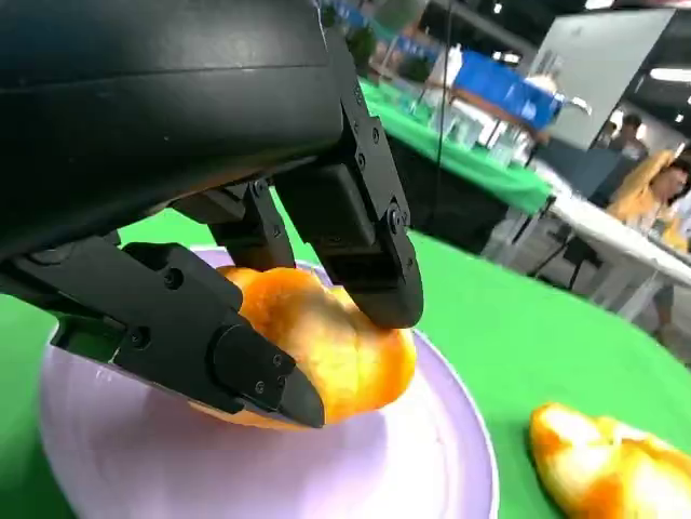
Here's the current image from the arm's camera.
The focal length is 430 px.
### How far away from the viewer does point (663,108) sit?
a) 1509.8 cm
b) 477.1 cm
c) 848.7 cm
b

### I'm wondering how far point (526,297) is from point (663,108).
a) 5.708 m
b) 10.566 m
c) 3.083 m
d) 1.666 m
a

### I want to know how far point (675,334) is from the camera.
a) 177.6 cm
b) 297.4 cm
b

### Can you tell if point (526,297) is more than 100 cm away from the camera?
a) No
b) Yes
a

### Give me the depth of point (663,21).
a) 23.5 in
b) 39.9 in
b

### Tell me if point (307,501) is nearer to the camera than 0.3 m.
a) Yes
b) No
a

